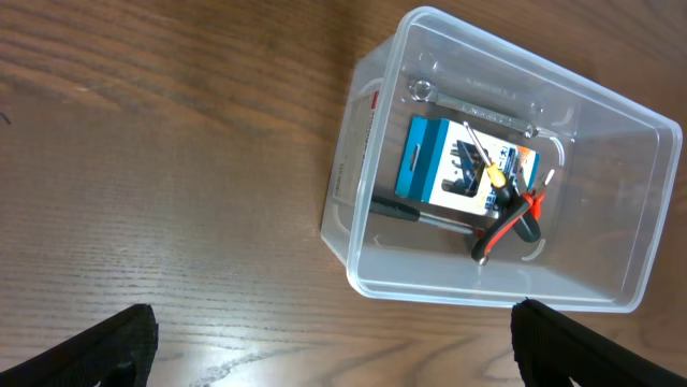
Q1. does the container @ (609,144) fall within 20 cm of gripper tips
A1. No.

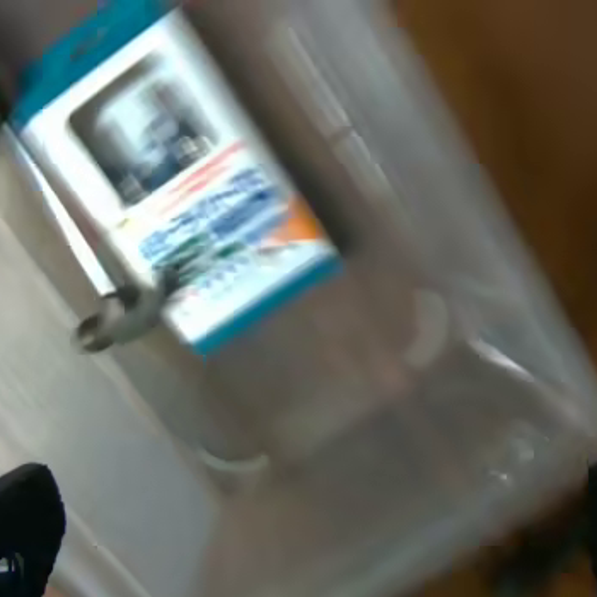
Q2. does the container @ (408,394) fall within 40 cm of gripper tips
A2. Yes.

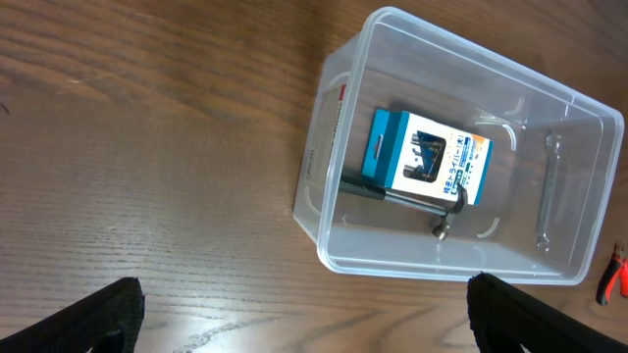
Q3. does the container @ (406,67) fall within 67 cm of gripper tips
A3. Yes.

